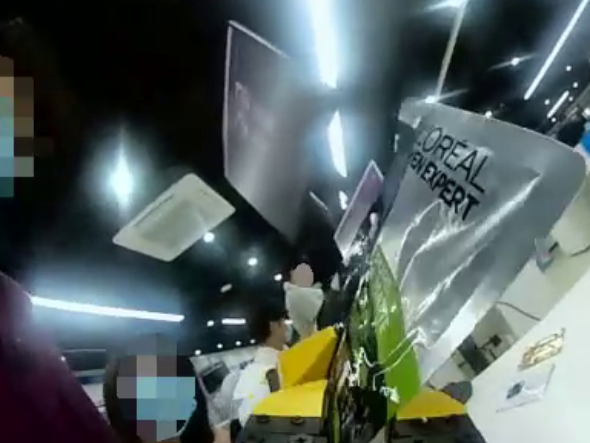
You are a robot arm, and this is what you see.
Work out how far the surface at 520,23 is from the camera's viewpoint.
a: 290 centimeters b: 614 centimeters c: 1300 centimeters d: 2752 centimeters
a

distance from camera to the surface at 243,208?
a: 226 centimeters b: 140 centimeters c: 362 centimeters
c

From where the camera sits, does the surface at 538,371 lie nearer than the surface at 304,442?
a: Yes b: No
b

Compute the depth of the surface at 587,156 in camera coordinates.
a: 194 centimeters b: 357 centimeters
a

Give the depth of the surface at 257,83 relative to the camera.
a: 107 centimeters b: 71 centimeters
b

